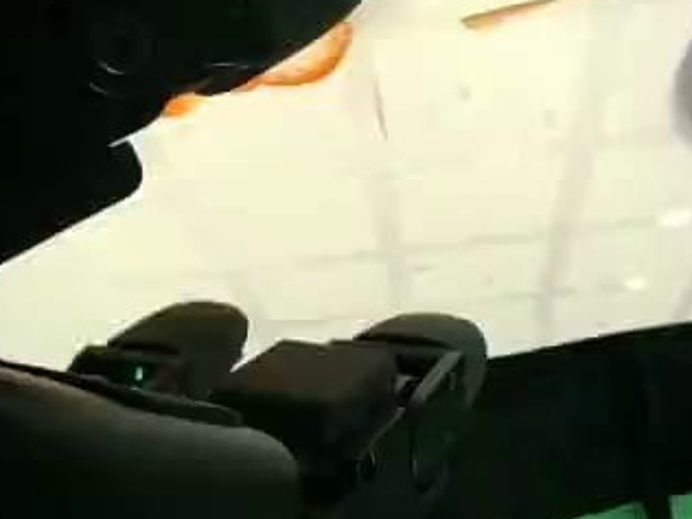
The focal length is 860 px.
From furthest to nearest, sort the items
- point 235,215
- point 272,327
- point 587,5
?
point 272,327 → point 235,215 → point 587,5

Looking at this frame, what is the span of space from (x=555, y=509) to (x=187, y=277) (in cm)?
50.6

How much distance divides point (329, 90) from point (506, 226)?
15.3cm

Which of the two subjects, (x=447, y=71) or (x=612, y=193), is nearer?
(x=447, y=71)

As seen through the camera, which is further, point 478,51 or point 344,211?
point 344,211

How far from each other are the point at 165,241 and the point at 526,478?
0.535 metres

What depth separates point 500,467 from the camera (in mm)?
845

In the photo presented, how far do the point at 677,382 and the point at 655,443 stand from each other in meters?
0.063

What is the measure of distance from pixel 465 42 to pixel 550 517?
0.631m

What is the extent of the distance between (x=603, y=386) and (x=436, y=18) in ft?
2.063

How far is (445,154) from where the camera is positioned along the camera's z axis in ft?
1.190

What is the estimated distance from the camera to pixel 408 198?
0.398 meters

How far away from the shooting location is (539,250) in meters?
0.463

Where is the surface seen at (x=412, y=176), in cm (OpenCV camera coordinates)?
(2.9, -3.7, 37.9)

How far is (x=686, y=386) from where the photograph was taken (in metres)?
0.818

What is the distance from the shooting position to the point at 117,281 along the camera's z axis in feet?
1.535

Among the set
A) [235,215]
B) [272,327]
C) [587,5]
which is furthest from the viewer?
[272,327]

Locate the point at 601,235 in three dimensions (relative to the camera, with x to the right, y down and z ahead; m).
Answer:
(0.132, -0.013, 0.450)

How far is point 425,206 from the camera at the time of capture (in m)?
0.406

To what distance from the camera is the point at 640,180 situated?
0.398 metres

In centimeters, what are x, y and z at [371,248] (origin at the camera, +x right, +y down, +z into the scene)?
(1.3, -0.6, 44.6)

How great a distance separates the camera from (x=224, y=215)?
15.83 inches
